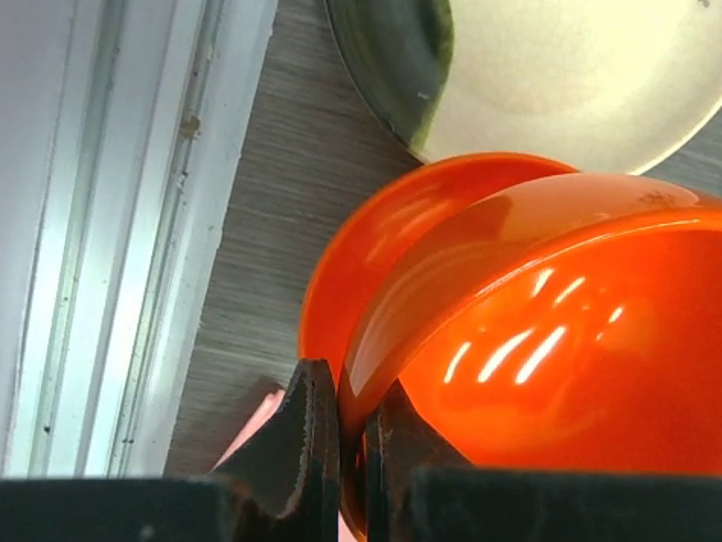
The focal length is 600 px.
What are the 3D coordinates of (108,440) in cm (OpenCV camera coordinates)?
(-10.8, 7.3, 25.3)

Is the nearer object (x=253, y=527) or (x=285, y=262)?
(x=253, y=527)

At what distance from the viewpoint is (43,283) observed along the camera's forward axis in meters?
0.258

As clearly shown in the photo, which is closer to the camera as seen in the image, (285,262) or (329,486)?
(329,486)

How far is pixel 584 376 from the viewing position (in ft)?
0.547

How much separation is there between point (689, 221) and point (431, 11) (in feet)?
0.431

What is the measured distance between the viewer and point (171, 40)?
21.0cm

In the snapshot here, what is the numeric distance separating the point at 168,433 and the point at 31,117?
0.429ft

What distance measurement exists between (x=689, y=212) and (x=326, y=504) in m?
0.074

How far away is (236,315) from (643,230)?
0.161m

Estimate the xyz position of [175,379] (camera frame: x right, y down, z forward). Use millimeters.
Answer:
(-73, 43, 235)

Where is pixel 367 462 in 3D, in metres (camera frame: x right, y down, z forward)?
(0.001, 0.028, 0.086)

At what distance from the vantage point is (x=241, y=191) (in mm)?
213

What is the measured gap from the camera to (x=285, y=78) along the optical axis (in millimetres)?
203

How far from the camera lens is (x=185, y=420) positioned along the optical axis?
0.236 m

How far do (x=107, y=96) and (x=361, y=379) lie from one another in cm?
18.4

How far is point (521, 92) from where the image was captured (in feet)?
0.690

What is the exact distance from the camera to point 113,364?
24.4 cm

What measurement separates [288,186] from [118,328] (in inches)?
3.66

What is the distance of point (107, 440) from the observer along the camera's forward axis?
9.98 inches

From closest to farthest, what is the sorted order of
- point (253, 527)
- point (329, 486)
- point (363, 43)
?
1. point (253, 527)
2. point (329, 486)
3. point (363, 43)

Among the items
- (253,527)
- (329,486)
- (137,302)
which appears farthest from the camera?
(137,302)

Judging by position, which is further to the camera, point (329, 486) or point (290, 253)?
point (290, 253)
